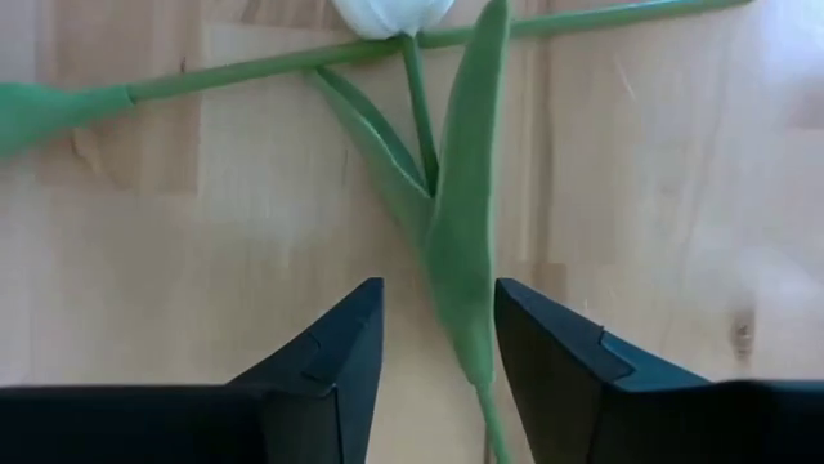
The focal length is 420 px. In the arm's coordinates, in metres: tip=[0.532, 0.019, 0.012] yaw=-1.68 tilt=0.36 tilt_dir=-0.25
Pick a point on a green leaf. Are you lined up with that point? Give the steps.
Green leaf: at (395, 175)
Going straight down, the gripper lands at: (448, 298)
Offset right in the image: about -0.014 m
Offset up in the image: about 0.033 m
Image right, in the arm's axes = (cos(yaw), sin(yaw)) = (cos(-1.68), sin(-1.68)) = (-0.109, -0.994)
Image up, in the arm's axes = (-sin(yaw), cos(yaw)) = (0.994, -0.109)
Move = offset right * image right + offset up * image up = -0.014 * (-0.109, -0.994) + 0.033 * (0.994, -0.109) = (0.034, 0.010) m
New position = tip + move = (0.532, 0.019) + (0.034, 0.010) = (0.566, 0.029) m
Distance to move = sqrt(0.034^2 + 0.010^2) = 0.035 m
Lined up (within 0.02 m)? 0.035 >= 0.02, so no
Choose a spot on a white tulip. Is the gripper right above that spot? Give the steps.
White tulip: at (388, 23)
Going straight down, the gripper lands at: (448, 298)
Offset right in the image: about -0.016 m
Offset up in the image: about 0.075 m
Image right, in the arm's axes = (cos(yaw), sin(yaw)) = (cos(-1.68), sin(-1.68)) = (-0.109, -0.994)
Image up, in the arm's axes = (-sin(yaw), cos(yaw)) = (0.994, -0.109)
Move = offset right * image right + offset up * image up = -0.016 * (-0.109, -0.994) + 0.075 * (0.994, -0.109) = (0.076, 0.008) m
New position = tip + move = (0.532, 0.019) + (0.076, 0.008) = (0.608, 0.027) m
Distance to move = sqrt(0.076^2 + 0.008^2) = 0.076 m
Lined up (within 0.02 m)? 0.076 >= 0.02, so no
